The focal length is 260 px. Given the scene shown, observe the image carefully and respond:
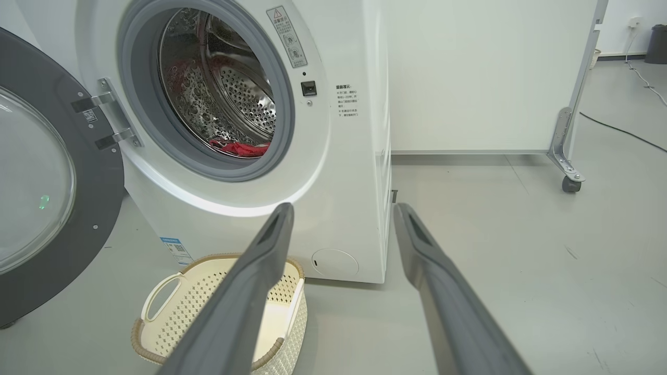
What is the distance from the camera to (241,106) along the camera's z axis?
0.792 m

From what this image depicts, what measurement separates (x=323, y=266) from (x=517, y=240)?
510mm

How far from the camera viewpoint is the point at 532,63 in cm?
72.4

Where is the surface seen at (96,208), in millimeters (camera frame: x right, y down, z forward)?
(-406, 40, 431)

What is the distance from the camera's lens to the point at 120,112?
17.99 inches

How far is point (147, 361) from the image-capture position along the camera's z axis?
1.663 ft

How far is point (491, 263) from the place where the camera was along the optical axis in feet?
1.975

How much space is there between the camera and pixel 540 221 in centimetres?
69.4

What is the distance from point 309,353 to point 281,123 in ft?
1.397

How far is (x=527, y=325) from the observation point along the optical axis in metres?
0.473

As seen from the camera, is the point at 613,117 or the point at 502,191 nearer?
the point at 502,191

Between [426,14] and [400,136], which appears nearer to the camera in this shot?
[426,14]

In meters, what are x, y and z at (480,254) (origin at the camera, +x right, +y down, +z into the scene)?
(0.371, 0.173, 0.629)

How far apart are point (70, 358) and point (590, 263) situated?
1.195 m

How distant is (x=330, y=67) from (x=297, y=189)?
225mm

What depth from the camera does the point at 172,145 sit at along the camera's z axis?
48.7 cm

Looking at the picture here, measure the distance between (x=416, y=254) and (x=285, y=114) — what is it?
357 millimetres

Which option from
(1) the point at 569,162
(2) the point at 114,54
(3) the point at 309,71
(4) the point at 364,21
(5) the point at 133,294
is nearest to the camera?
(4) the point at 364,21

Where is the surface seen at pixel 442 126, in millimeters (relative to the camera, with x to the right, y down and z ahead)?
(397, -211, 906)

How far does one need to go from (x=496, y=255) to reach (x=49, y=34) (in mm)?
991

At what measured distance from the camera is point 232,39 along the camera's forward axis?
0.673m

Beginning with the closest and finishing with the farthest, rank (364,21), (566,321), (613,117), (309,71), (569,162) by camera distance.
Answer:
(364,21) < (309,71) < (566,321) < (569,162) < (613,117)

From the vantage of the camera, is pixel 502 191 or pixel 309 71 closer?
pixel 309 71
